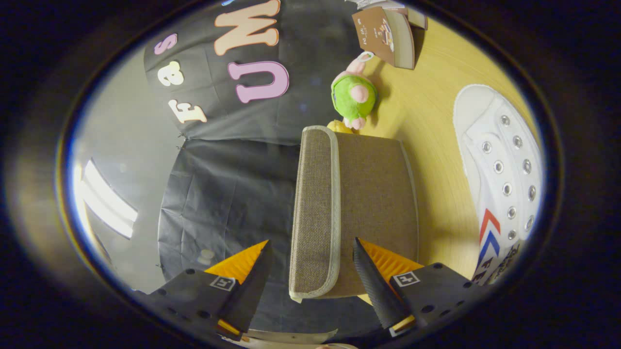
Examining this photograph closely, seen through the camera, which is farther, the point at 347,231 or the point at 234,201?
the point at 234,201

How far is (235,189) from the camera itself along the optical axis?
93.0cm

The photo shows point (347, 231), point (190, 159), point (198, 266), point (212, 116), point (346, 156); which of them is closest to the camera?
point (347, 231)

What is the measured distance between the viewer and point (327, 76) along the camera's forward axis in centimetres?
59.5

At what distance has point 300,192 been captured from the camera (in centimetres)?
18.1

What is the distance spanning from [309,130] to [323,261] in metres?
0.203

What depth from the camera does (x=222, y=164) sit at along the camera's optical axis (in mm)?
1014

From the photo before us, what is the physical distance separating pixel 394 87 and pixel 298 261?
1.245 feet

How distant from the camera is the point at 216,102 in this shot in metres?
0.760

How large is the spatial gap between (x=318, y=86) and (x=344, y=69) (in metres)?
0.166

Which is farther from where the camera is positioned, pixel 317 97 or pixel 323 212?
pixel 317 97

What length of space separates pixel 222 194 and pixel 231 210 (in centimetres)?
14.6

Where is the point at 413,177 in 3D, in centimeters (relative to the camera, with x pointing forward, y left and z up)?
(22.0, -15.8, 0.6)

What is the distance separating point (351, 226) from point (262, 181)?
86.6 cm

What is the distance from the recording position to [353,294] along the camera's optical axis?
130 mm

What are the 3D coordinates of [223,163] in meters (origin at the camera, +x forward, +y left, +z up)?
(1.017, 0.658, 0.146)

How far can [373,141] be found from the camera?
23.5cm

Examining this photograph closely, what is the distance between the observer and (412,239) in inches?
6.86

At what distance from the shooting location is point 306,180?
0.620ft

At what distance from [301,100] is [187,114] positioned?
91.3cm

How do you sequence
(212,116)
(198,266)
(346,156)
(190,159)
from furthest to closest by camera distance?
(190,159)
(212,116)
(198,266)
(346,156)

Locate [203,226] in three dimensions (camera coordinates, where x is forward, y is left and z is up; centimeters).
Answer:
(81.9, 73.4, -34.3)
